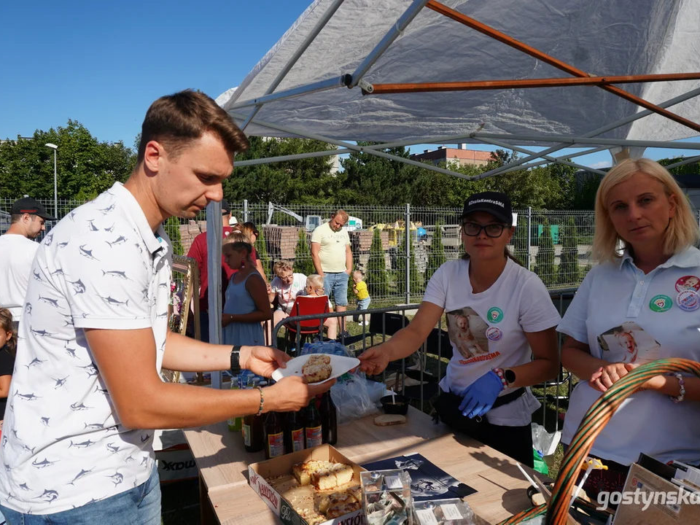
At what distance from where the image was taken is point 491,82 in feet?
7.84

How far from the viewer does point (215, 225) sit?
382 centimetres

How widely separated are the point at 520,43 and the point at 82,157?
179 ft

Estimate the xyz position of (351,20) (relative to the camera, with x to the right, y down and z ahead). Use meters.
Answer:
(0.01, -1.32, 2.71)

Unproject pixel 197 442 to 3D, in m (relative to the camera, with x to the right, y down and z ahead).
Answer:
(-0.72, 0.86, 2.36)

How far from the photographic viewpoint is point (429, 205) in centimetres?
3734

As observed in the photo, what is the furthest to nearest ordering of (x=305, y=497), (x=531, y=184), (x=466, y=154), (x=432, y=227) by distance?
1. (x=466, y=154)
2. (x=531, y=184)
3. (x=432, y=227)
4. (x=305, y=497)

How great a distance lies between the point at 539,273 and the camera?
559 inches

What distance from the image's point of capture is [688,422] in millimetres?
1795

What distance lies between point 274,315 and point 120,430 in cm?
644

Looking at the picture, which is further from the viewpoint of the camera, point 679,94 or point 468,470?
point 679,94

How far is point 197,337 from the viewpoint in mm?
4328

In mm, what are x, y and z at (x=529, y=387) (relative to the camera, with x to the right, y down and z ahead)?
(900, 629, 2494)

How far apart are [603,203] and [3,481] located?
2.40 meters

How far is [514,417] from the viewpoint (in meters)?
2.38

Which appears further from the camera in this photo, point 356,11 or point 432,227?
point 432,227

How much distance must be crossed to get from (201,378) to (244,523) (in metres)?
2.26

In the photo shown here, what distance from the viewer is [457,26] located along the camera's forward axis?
2977 millimetres

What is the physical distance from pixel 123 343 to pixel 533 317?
180 centimetres

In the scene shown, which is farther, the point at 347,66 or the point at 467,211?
the point at 347,66

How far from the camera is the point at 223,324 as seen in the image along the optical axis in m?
4.70

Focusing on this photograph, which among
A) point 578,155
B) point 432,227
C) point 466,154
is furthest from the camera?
point 466,154

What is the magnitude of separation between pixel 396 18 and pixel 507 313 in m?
1.73
